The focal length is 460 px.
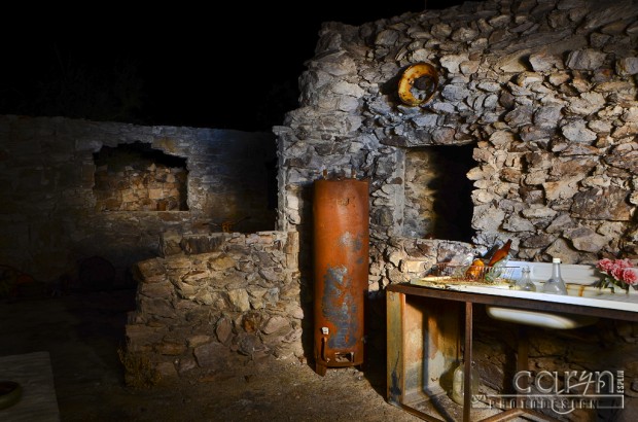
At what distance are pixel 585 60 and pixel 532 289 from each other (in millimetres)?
1913

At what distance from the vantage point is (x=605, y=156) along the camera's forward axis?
3.65 m

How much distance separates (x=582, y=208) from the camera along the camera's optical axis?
377cm

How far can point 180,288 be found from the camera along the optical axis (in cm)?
467

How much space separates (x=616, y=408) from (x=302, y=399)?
2.54 m

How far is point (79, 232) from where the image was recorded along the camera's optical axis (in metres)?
7.78

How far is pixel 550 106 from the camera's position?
390 centimetres

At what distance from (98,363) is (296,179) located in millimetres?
2939

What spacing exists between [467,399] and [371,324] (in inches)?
64.8

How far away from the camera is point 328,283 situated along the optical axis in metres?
4.62

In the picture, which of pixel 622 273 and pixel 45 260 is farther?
pixel 45 260

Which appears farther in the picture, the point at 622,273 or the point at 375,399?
the point at 375,399

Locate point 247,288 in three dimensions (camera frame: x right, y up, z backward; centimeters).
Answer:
(-77, -84, -498)

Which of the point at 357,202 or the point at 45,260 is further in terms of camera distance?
the point at 45,260

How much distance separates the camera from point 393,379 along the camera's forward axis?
411 cm

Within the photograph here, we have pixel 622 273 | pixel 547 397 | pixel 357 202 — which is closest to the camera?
pixel 622 273

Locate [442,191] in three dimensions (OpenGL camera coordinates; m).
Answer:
(1.47, 0.23, -5.47)

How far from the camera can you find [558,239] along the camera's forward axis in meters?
3.91

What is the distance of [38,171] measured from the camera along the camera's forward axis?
7.48 meters

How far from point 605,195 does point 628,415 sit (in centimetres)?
166

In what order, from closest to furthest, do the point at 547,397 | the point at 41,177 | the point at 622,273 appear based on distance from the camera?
1. the point at 622,273
2. the point at 547,397
3. the point at 41,177

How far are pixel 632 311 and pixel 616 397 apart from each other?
115cm

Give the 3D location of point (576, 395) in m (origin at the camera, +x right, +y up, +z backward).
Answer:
(2.08, -1.49, -3.71)
